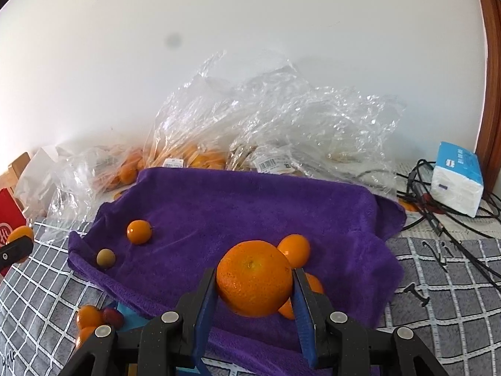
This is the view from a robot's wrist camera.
Q: Under the rule 'ignore the red fruit at (113, 317) unless it is the farther of it and the big orange at (254, 275) from the lens', is the red fruit at (113, 317) ignored?
A: No.
Q: If someone looked at this image through the back of the sheet, on which side of the red fruit at (113, 317) would they see the big orange at (254, 275), right or left?
A: Left.
Q: Suppose scene points in front of the lens get negative z values. Which object's z is the minimum of the two, the big orange at (254, 275) or the red fruit at (113, 317)?
A: The red fruit.
